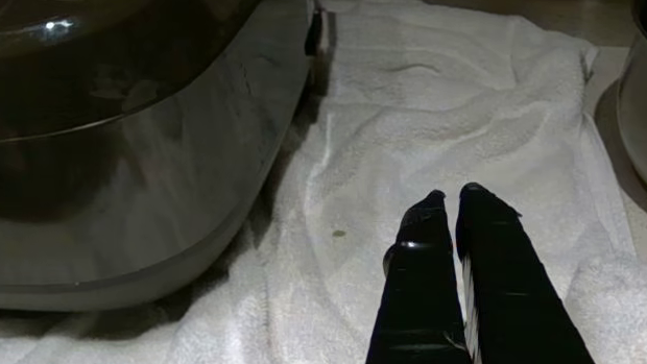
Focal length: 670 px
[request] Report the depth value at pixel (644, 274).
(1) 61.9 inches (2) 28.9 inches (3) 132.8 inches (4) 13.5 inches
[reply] (4) 13.5 inches
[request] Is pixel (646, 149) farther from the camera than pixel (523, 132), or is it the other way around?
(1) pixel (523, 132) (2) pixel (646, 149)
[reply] (1) pixel (523, 132)
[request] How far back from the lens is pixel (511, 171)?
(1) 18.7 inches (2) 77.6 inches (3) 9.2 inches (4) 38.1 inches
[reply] (1) 18.7 inches
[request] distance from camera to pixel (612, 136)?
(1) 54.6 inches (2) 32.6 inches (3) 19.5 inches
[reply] (3) 19.5 inches
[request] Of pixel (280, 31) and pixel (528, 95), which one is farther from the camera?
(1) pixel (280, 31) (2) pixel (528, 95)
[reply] (2) pixel (528, 95)
